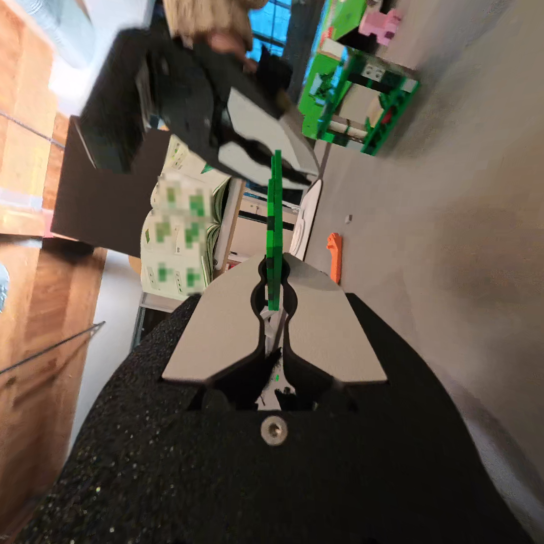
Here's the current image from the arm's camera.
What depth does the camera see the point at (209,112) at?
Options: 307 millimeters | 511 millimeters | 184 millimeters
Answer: 184 millimeters
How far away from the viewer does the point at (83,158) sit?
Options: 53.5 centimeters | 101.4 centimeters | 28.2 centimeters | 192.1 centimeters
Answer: 53.5 centimeters
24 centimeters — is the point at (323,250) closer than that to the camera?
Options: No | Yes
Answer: No
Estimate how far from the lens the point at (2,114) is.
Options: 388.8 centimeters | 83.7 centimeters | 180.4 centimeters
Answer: 180.4 centimeters
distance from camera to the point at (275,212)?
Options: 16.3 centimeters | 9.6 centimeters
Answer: 9.6 centimeters
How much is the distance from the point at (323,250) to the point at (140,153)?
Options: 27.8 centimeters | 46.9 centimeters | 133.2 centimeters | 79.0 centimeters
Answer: 46.9 centimeters
